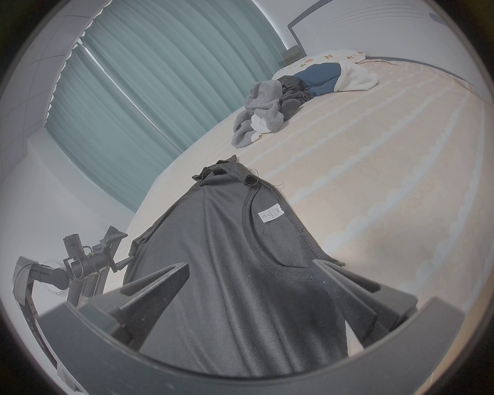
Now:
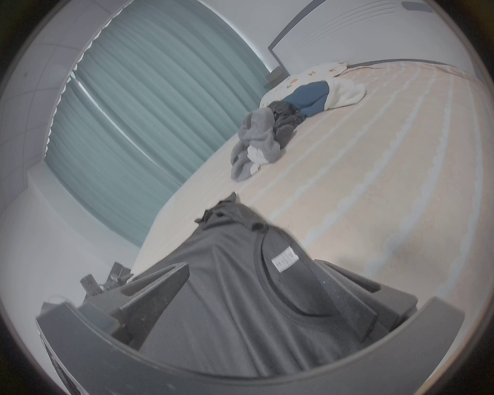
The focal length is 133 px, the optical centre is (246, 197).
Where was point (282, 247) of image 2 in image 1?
[270, 203]
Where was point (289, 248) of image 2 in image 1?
[276, 204]
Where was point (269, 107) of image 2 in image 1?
[279, 80]
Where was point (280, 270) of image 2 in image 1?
[265, 222]
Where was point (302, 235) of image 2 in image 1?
[291, 194]
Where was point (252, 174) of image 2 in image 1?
[252, 141]
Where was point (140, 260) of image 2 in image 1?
[134, 224]
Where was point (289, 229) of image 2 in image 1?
[279, 188]
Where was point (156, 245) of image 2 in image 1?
[151, 207]
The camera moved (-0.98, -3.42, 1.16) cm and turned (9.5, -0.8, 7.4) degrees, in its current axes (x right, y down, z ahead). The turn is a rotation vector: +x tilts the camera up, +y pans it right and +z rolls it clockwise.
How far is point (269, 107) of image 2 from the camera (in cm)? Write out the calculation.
Match in image 1: (279, 80)
Lens distortion: too large to triangulate
Depth ≈ 40.4 cm
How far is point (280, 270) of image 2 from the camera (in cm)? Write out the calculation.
Match in image 1: (265, 222)
Lens distortion: too large to triangulate
Depth ≈ 15.4 cm
